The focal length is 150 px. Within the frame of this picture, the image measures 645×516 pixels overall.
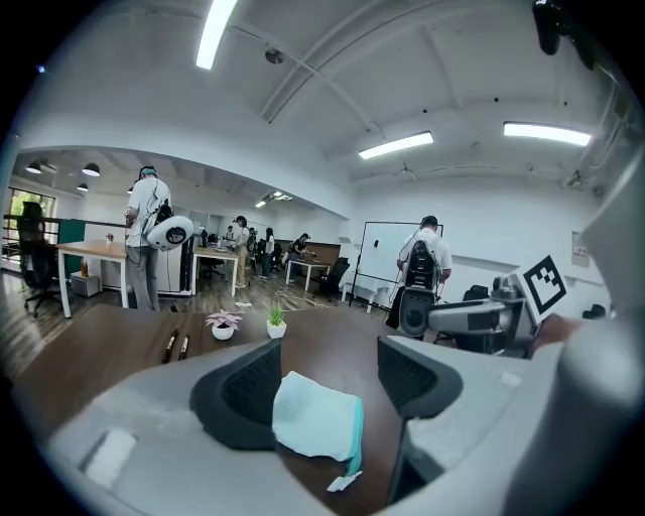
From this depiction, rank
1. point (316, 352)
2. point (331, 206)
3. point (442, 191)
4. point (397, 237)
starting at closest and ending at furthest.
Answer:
point (316, 352)
point (397, 237)
point (442, 191)
point (331, 206)

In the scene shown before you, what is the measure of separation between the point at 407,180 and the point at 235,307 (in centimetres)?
407.4

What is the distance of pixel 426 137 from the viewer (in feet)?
4.54

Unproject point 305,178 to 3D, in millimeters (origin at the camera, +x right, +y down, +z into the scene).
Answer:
(-445, -1731, 2870)

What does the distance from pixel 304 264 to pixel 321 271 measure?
551mm

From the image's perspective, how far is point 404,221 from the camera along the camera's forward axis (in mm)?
2881

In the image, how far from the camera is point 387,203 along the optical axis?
3.18 metres

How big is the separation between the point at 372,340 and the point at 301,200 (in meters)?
3.03

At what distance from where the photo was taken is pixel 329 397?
0.24 metres

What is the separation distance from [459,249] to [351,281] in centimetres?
216.8

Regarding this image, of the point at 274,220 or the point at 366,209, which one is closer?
the point at 366,209

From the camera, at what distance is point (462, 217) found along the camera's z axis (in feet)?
6.90

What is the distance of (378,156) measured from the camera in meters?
2.61

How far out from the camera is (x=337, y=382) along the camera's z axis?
1.002ft

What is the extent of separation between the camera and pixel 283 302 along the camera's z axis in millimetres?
2692

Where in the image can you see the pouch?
(315,414)

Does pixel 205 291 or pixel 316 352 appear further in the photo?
pixel 205 291

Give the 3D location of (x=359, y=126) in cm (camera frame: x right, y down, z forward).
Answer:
(54.3, -234.4, 205.7)
